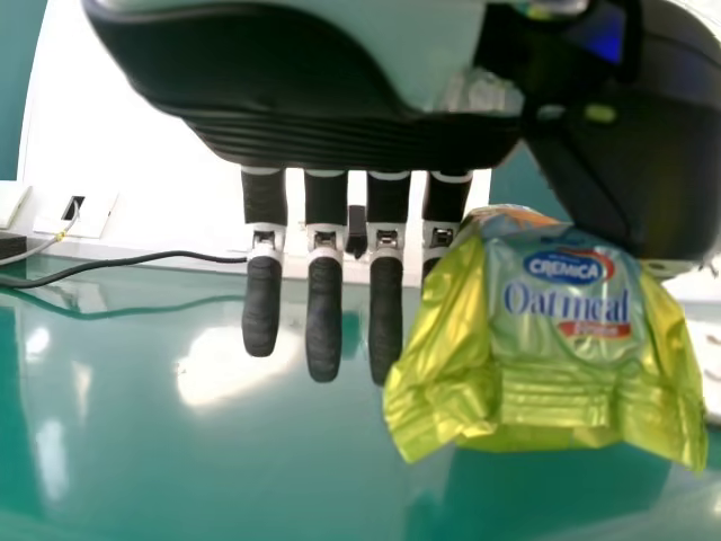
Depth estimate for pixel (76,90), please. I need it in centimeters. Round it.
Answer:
55 centimeters
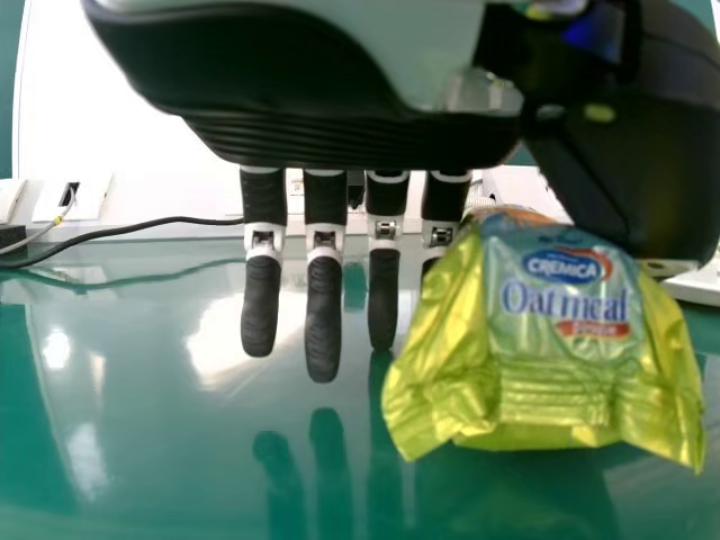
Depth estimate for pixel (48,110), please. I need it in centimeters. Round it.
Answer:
54 centimeters
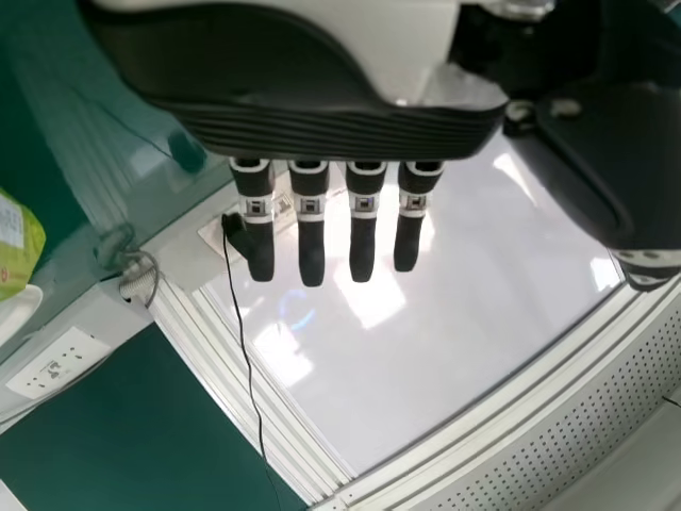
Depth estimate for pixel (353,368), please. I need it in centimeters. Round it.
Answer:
65 centimeters
